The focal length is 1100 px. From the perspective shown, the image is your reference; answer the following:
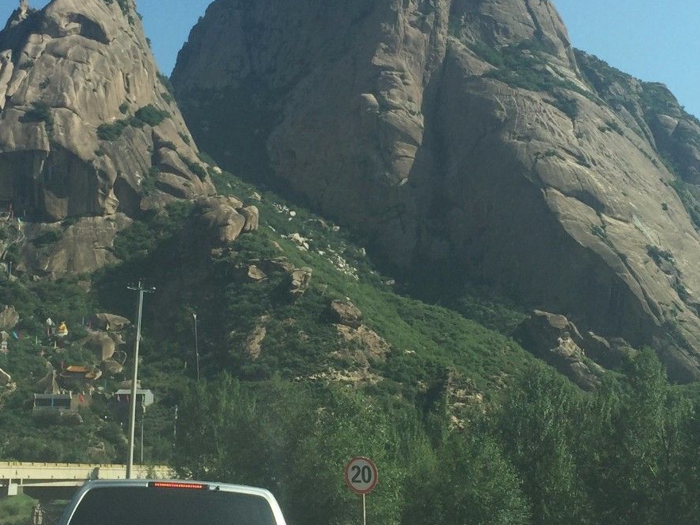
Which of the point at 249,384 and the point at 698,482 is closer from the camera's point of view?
the point at 698,482

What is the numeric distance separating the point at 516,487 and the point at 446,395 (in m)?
44.0

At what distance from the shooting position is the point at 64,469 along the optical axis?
241 ft

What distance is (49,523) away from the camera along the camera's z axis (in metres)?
75.6

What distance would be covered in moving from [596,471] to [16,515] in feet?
147

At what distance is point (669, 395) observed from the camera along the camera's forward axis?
203ft

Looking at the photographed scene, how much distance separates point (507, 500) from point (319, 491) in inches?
225

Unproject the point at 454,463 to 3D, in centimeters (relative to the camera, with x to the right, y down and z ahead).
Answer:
(318, 611, 3349)

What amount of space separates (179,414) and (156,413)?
108 ft

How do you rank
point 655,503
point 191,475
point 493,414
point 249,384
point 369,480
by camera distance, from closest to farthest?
1. point 369,480
2. point 191,475
3. point 655,503
4. point 493,414
5. point 249,384

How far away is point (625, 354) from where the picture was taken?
75396mm

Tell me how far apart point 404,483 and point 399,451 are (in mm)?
7331

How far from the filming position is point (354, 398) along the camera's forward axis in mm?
36587

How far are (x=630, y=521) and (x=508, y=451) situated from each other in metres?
7.48

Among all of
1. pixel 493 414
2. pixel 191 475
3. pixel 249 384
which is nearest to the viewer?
pixel 191 475

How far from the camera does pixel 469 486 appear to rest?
32107mm

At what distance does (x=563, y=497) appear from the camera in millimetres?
53308

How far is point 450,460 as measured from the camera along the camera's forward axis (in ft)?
112

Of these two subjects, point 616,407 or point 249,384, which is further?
point 249,384

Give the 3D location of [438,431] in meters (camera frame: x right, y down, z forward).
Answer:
(4.71, 8.97, 58.38)

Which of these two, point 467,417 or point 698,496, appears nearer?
point 698,496

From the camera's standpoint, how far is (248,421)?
3542cm

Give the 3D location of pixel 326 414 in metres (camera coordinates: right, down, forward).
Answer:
(-0.70, 4.77, 34.74)
